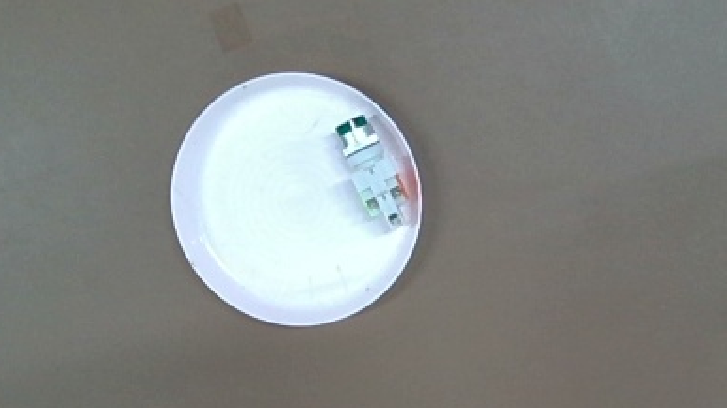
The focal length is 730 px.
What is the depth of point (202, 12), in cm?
52.9
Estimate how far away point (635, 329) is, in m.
0.568
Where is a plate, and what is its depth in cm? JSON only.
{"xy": [275, 228], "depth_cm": 55.6}
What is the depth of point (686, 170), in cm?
54.3
